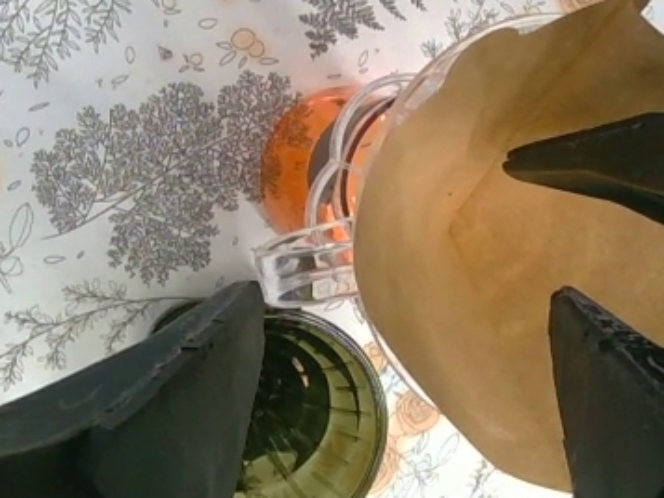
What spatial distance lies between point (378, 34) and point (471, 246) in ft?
0.663

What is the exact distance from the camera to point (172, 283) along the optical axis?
36.1 cm

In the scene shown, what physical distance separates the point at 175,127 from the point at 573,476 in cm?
27.2

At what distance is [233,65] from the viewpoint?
1.158 ft

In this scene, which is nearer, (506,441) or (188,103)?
(506,441)

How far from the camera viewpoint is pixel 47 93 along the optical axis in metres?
0.337

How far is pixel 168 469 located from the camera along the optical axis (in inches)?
3.82

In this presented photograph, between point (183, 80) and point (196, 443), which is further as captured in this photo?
point (183, 80)

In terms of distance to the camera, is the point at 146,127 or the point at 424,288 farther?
the point at 146,127

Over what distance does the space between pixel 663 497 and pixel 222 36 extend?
313mm

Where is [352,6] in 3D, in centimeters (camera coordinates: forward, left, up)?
(36.2, -1.0, 12.3)

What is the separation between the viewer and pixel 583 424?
0.386ft

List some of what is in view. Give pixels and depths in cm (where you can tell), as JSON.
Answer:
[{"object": "filter", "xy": [558, 257], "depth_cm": 19.2}, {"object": "glass dripper", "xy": [313, 261]}]

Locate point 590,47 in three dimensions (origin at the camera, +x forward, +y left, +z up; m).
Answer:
(0.153, -0.057, 0.045)

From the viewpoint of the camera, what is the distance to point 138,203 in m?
0.352

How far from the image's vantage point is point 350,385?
12.45 inches

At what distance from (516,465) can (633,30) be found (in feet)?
0.325

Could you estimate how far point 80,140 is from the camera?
34.2 centimetres
